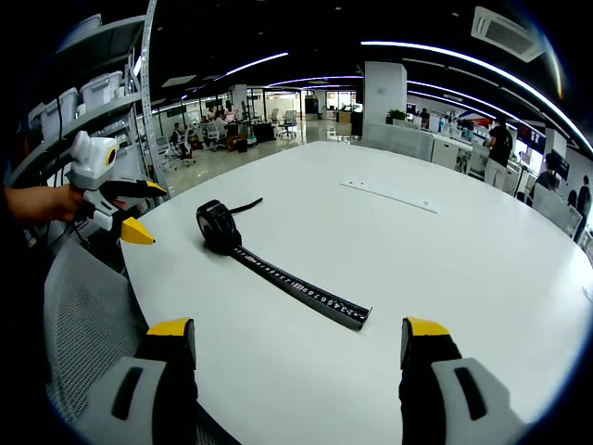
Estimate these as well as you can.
Seen from the camera, the spot at column 311, row 174 lies at a depth of 635 millimetres.
The Euclidean distance from the spot at column 416, row 281 to the spot at column 222, row 333 measures 290 millimetres.
In this image, the depth of the spot at column 416, row 281 is roughly 261 millimetres.
The camera is separated from the spot at column 222, row 333 by 209 millimetres.
The Euclidean distance from the spot at column 305, row 353 to the spot at column 441, row 210 measures 485 millimetres.
A straight line from the spot at column 366, row 340 to the spot at column 243, row 351 would be 146 millimetres long.
